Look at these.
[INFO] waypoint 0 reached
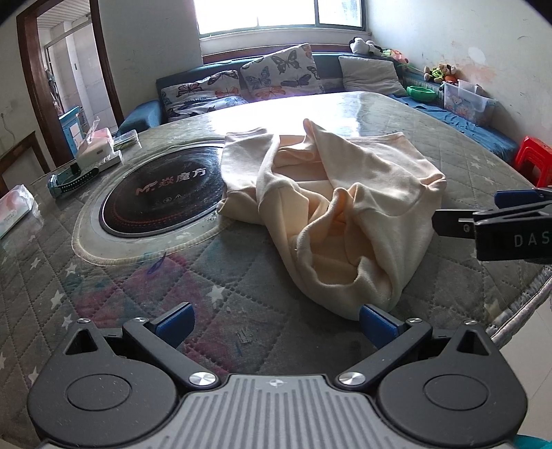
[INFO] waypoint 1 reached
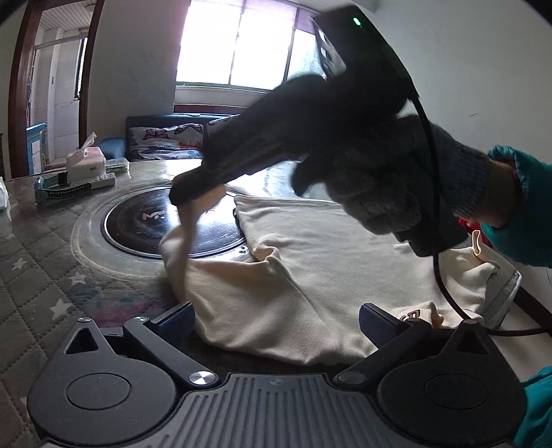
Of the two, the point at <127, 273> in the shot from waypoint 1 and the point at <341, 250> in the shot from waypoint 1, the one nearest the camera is the point at <127, 273> in the shot from waypoint 1.
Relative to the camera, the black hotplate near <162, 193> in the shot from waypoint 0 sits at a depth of 0.322 m.
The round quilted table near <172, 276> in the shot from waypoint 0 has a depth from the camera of 0.212 m.
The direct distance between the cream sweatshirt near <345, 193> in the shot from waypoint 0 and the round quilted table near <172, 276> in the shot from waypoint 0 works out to 0.163 m.
